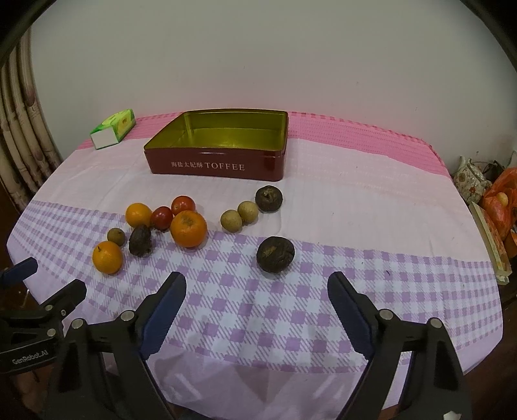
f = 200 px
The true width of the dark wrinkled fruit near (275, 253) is 3.5 centimeters.
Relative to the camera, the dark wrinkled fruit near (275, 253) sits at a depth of 18.1 centimeters.
